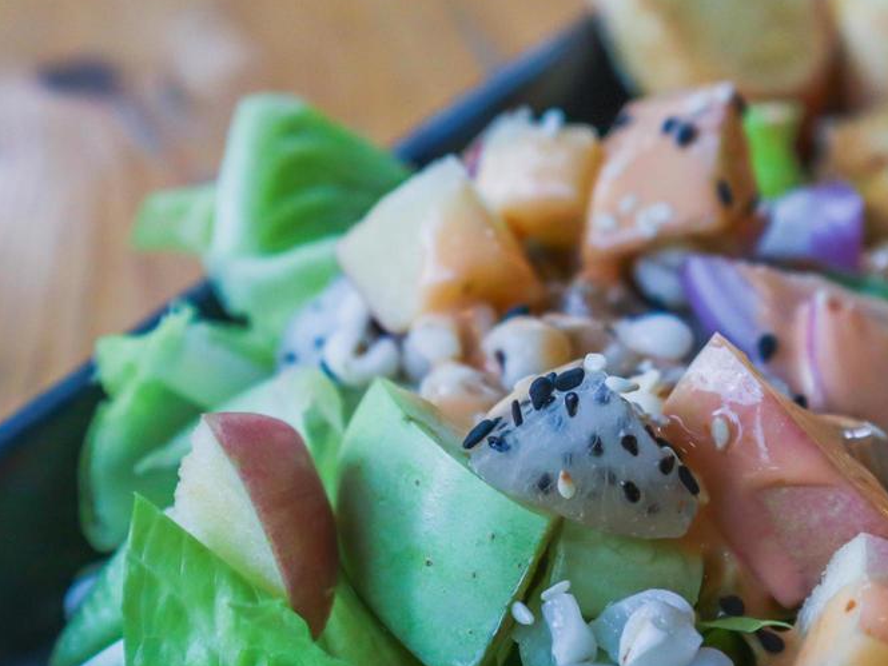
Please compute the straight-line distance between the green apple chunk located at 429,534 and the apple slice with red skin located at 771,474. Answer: 3.5 cm
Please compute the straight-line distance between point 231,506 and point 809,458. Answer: 5.9 cm
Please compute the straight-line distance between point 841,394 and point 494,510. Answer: 5.1 cm
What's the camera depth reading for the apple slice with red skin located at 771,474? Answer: 21.8 cm
